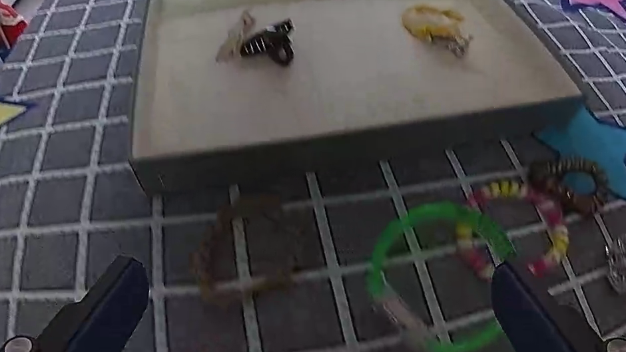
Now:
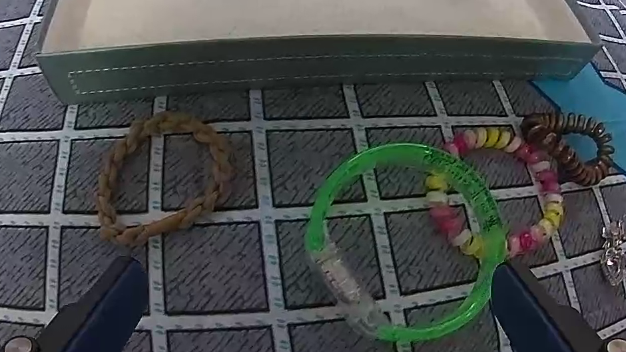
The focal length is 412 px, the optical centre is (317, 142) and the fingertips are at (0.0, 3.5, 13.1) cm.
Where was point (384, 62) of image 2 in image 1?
[410, 139]
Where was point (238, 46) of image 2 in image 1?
[296, 144]
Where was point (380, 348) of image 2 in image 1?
out of view
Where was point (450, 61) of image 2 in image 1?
[463, 130]
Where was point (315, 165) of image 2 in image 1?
[367, 229]
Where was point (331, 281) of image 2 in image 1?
[392, 315]
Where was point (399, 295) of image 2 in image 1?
[444, 321]
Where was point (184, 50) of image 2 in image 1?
[254, 150]
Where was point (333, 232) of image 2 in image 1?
[389, 278]
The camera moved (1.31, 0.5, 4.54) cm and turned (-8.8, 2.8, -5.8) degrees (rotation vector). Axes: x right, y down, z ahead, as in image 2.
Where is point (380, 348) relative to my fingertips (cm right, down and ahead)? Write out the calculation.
In image 1: out of view, so can't triangulate
Estimated depth ~ 13.3 cm
Right of the camera ~ 2.3 cm
Down from the camera ~ 7.4 cm
Offset = (right, down, depth) - fingertips = (2.3, 7.4, 13.3) - (0.0, 3.5, 13.1) = (2.3, 3.9, 0.2) cm
Is that point where the fingertips would close? no
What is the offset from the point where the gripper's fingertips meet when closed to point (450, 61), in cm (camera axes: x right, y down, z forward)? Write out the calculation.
In image 1: (463, 130)
Lens distortion: too large to triangulate
Estimated depth ~ 18.5 cm
Right of the camera ~ 6.3 cm
Down from the camera ~ -3.8 cm
Offset = (right, down, depth) - fingertips = (6.3, -3.8, 18.5) - (0.0, 3.5, 13.1) = (6.3, -7.3, 5.4) cm
Is that point where the fingertips would close? no
